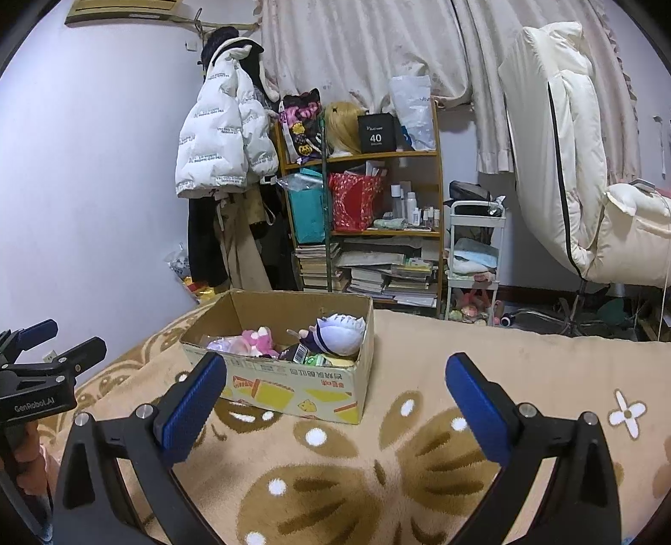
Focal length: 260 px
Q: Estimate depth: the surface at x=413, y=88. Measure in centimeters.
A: About 82 centimeters from the camera.
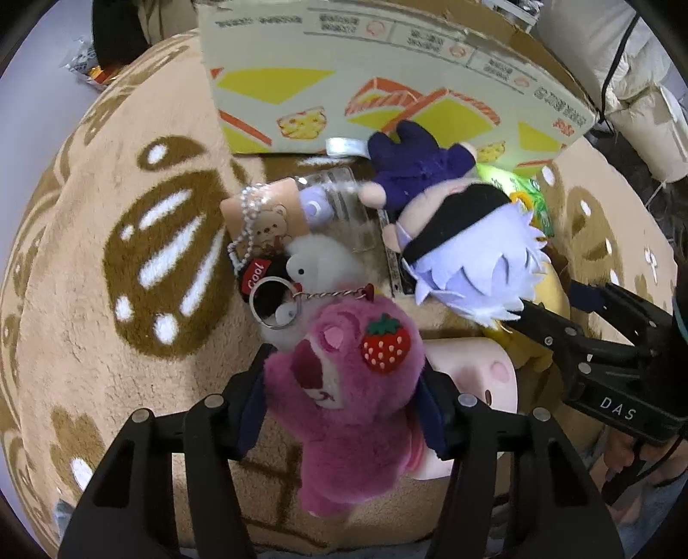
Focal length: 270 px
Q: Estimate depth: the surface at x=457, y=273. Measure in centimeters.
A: About 10 centimeters from the camera.
